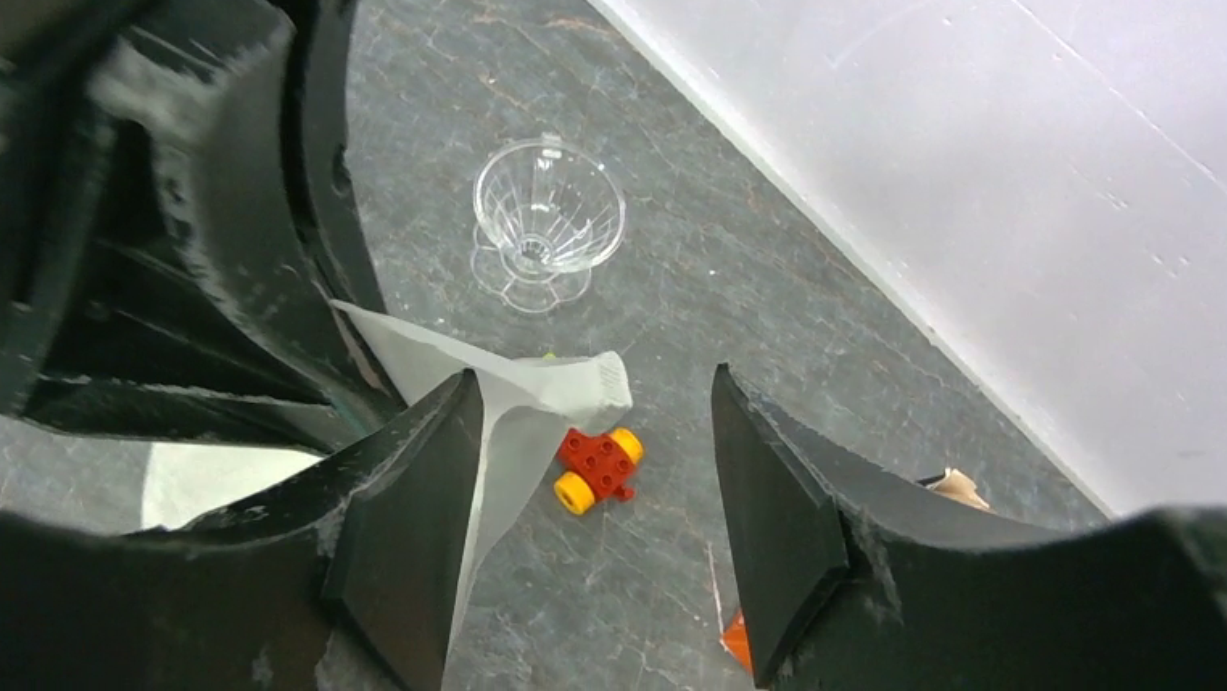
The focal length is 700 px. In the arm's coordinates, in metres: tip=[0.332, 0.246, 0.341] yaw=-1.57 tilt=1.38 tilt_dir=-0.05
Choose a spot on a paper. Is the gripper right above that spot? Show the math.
Paper: at (548, 393)
Spot straight below the gripper: (449, 573)
Error right in the picture ~ -0.015 m (measured in the arm's xy plane; from this camera angle, the point appears right of the landing spot)
Error up in the picture ~ -0.011 m (measured in the arm's xy plane; from this camera angle, the point appears above the landing spot)
Picture right, in the arm's axes = (cos(yaw), sin(yaw)) = (cos(-1.57), sin(-1.57)) = (0.001, -1.000)
Picture up, in the arm's axes = (-sin(yaw), cos(yaw)) = (1.000, 0.001)
Move = error right * picture right + error up * picture up = -0.015 * (0.001, -1.000) + (-0.011) * (1.000, 0.001) = (-0.011, 0.015) m
New position = tip + move = (0.332, 0.246) + (-0.011, 0.015) = (0.321, 0.261) m
Distance to move = sqrt((-0.011)**2 + 0.015**2) = 0.019 m
Lined up (within 0.02 m)? 0.019 < 0.02, so yes
